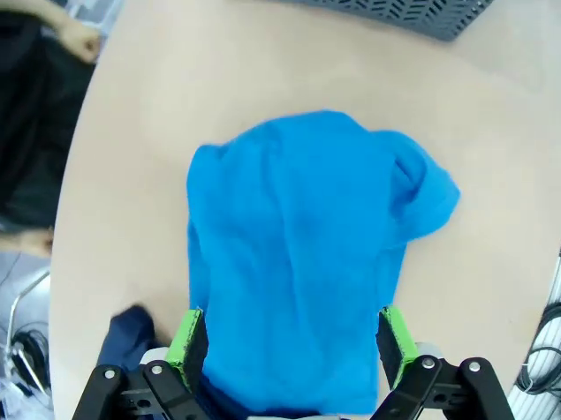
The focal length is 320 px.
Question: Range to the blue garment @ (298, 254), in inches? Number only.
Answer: 9.7

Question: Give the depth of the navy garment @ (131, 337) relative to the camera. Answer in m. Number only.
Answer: 0.279

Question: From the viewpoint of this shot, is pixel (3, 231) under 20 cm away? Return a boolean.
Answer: False

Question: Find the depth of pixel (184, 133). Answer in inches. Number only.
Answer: 12.1

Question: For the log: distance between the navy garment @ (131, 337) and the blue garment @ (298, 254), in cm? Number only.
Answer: 19.0

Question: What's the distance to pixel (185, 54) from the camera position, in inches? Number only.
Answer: 12.2

